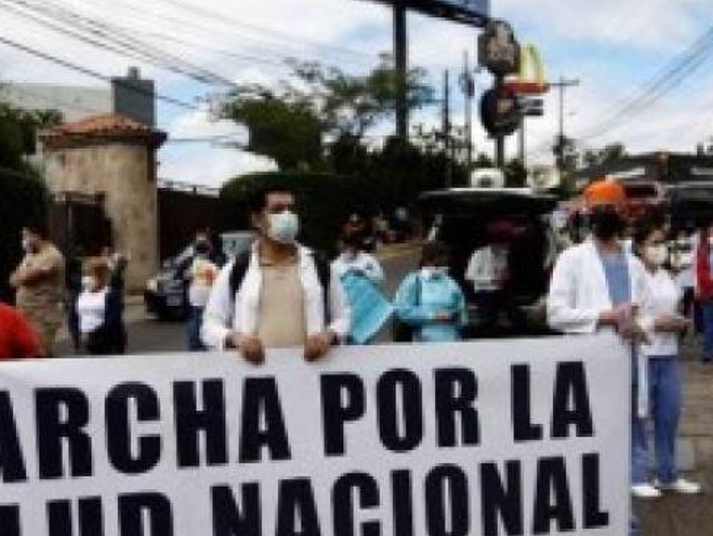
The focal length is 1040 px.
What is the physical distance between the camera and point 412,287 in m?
9.25

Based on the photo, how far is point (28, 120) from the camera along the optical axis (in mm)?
46085

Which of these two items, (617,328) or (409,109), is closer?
(617,328)

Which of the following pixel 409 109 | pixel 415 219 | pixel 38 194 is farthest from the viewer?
pixel 409 109

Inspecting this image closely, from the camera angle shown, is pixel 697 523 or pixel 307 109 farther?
pixel 307 109

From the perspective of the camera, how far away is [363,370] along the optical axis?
4.93 metres

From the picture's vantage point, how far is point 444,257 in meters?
9.49

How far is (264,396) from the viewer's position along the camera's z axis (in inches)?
186

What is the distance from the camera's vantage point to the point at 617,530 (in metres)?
5.38

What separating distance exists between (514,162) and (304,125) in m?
22.2

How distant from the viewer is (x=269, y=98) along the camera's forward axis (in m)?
50.6

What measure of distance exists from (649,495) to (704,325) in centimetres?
858

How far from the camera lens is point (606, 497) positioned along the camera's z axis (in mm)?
5368

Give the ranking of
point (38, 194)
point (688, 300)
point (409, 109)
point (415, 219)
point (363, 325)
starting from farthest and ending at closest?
point (409, 109), point (415, 219), point (38, 194), point (688, 300), point (363, 325)

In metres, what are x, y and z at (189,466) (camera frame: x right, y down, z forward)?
(-0.74, 0.88, 4.54)

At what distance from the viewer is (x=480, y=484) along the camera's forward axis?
507 cm

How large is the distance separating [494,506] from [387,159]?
42.0 metres

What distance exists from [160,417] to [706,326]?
12147 millimetres

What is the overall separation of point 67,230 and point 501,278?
19.2m

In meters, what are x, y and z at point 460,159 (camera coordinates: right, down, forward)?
(5.16, -5.40, 54.05)

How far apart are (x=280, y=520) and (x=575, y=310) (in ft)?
7.12

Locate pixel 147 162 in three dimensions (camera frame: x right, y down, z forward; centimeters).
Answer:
(-678, -339, 3360)

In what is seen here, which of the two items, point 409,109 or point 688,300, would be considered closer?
point 688,300
